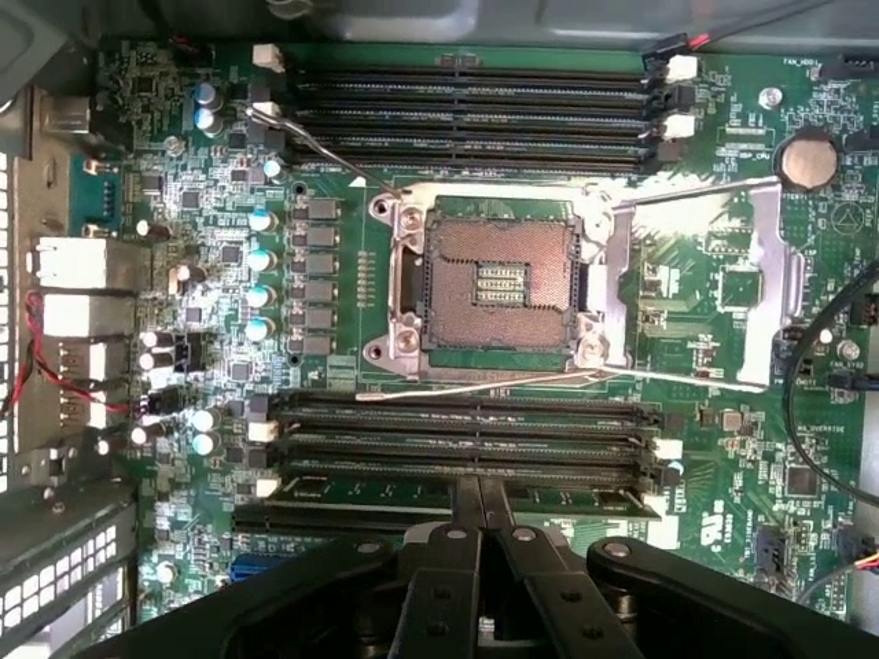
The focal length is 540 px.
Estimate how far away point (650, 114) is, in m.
0.198
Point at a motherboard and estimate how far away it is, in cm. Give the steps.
Pixel: (599, 212)
Opposite edges: (137, 330), (796, 338)
Span in the image = sqrt((796 - 137)**2 + (338 - 330)**2) = 659 px
Physical span ~ 25.1 cm
Distance from the camera = focal length * physical span / span in the image = 540 * 25.1 / 659 = 20.6 cm
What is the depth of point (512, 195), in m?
0.208
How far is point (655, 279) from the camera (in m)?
0.207
